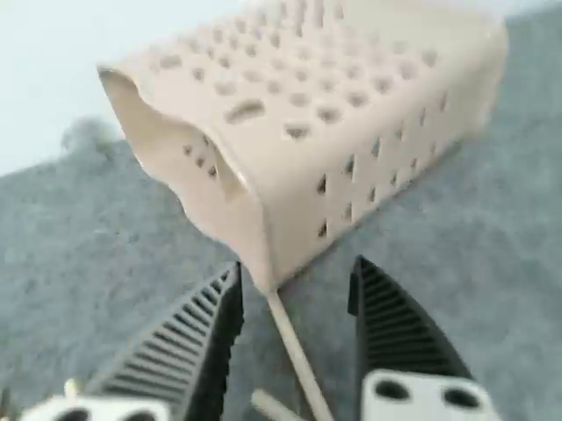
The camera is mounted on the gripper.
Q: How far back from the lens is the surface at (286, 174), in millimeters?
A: 140
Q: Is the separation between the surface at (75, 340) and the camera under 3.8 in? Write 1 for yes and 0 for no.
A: 0
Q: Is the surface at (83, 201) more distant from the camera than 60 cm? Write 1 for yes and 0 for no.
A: 0
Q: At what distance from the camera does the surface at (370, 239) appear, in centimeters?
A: 19.1
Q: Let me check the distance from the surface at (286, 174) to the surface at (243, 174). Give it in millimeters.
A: 15
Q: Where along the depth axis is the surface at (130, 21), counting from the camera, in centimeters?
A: 26.0
